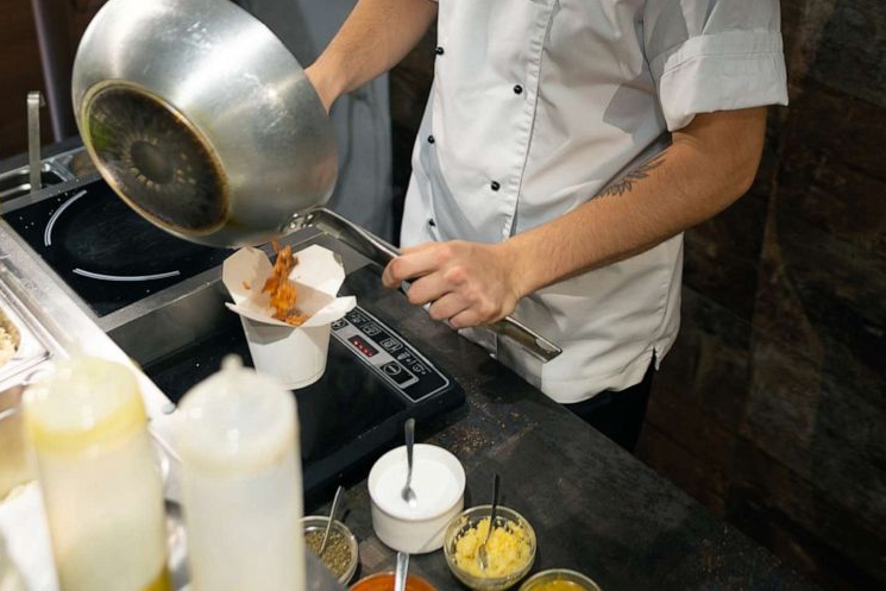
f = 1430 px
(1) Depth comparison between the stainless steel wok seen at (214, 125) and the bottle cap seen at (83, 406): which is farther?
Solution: stainless steel wok
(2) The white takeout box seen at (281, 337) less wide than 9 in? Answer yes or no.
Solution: yes
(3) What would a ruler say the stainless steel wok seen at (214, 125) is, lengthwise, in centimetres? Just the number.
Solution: 41.5
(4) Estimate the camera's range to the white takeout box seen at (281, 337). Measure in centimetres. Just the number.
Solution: 129.1
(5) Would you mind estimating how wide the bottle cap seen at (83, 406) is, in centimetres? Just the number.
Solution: 6.0
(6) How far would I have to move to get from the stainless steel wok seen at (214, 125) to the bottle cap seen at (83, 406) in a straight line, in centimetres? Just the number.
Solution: 32.8
